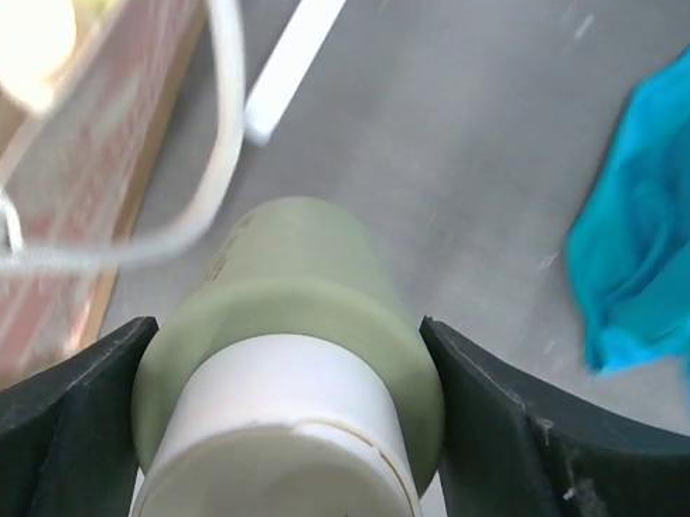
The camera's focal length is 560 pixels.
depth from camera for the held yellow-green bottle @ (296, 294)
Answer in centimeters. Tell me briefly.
The distance between the lens and the held yellow-green bottle @ (296, 294) is 10.9 centimeters.
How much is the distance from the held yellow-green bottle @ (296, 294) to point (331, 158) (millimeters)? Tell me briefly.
The Euclidean distance from the held yellow-green bottle @ (296, 294) to point (331, 158) measures 366 millimeters.
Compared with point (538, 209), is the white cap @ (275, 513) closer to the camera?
Yes
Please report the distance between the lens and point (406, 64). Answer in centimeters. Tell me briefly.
The range from the camera to point (406, 64) is 48.3 centimeters.
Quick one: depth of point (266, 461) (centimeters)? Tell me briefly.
The z-distance from the camera to point (266, 461) is 8.0 centimeters.
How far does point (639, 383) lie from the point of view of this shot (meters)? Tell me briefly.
Measured from the camera, point (639, 383) is 0.504 meters away.
